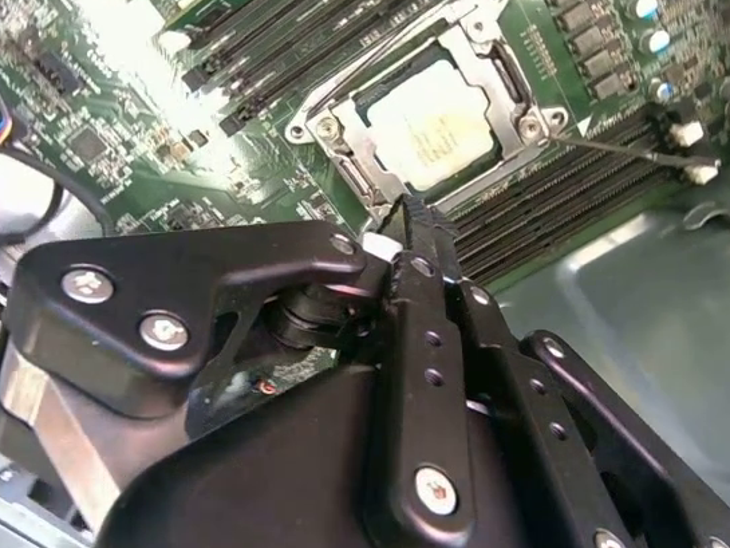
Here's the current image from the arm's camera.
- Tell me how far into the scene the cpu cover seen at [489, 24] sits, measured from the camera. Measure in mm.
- 197 millimeters.
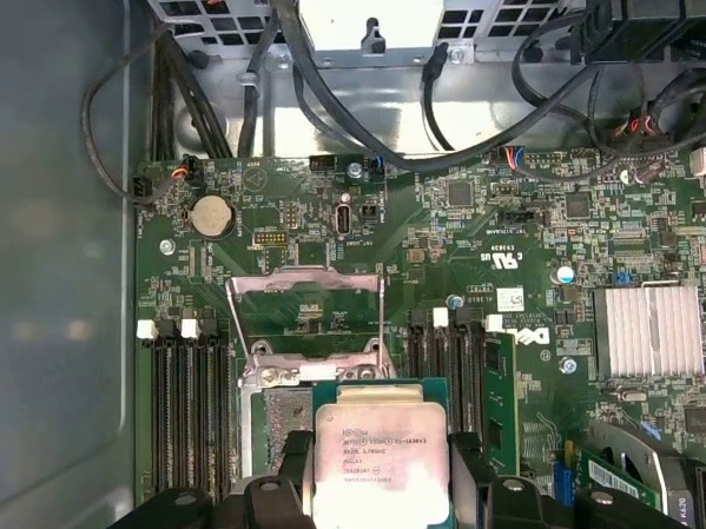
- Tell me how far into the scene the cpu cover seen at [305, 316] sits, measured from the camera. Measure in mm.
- 229 millimeters.
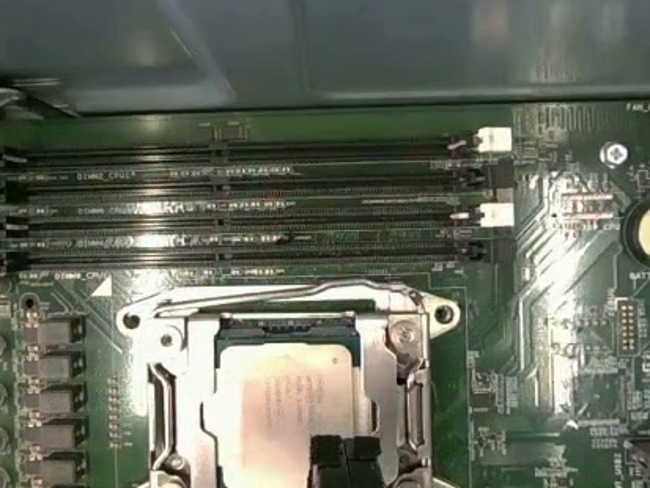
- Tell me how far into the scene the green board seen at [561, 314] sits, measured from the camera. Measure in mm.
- 189 millimeters.
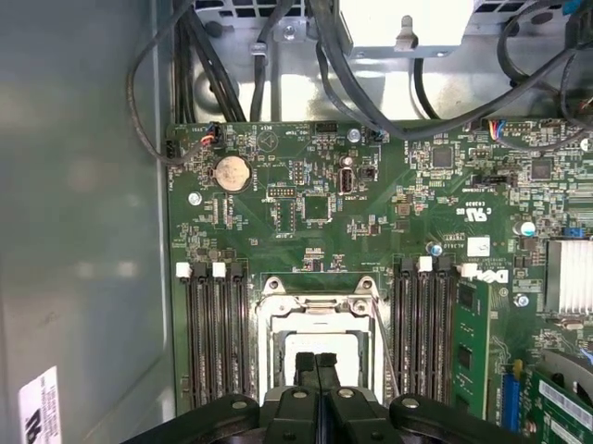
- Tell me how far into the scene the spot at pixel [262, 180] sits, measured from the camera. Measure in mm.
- 218 millimeters.
